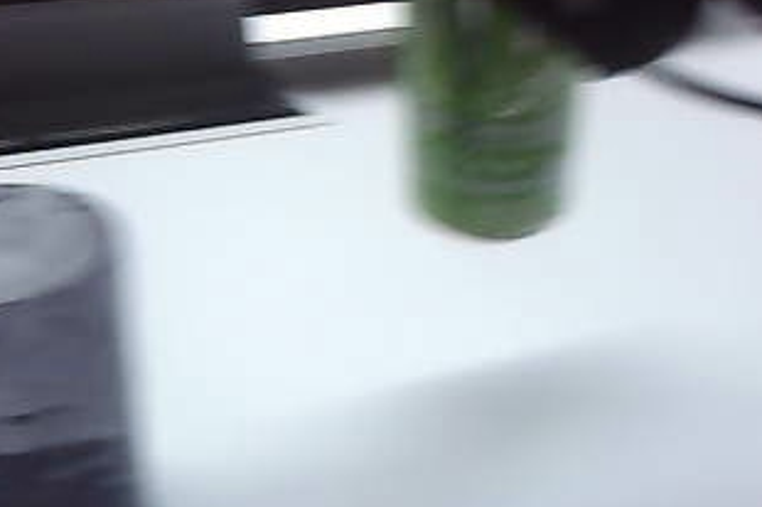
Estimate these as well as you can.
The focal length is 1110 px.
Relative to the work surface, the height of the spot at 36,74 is 17 mm.
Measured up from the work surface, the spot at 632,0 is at 159 mm.
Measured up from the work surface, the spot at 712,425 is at 0 mm.
